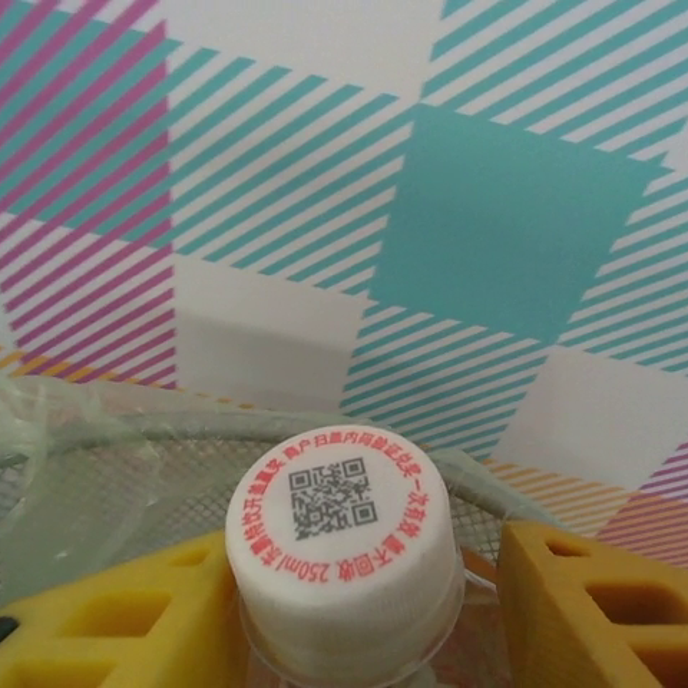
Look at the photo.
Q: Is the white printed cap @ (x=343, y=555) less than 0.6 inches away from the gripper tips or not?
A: No.
